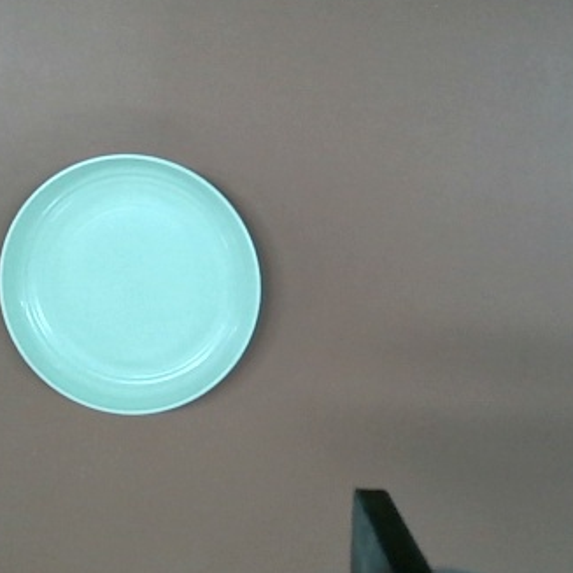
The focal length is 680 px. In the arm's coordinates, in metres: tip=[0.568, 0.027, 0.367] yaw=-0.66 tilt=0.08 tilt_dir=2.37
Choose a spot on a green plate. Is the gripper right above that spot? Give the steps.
Green plate: at (127, 272)
Where the gripper would land: (222, 284)
Error right in the picture ≈ -0.074 m
Error up in the picture ≈ 0.009 m
Picture right, in the arm's axes = (cos(yaw), sin(yaw)) = (cos(-0.66), sin(-0.66)) = (0.790, -0.613)
Picture up, in the arm's axes = (-sin(yaw), cos(yaw)) = (0.613, 0.790)
Move = error right × picture right + error up × picture up = -0.074 × (0.790, -0.613) + 0.009 × (0.613, 0.790) = (-0.053, 0.052) m
New position = tip + move = (0.568, 0.027) + (-0.053, 0.052) = (0.515, 0.079) m
Distance to move = √((-0.053)² + 0.052²) = 0.074 m
Lined up (within 0.02 m)? 0.074 ≥ 0.02, so no
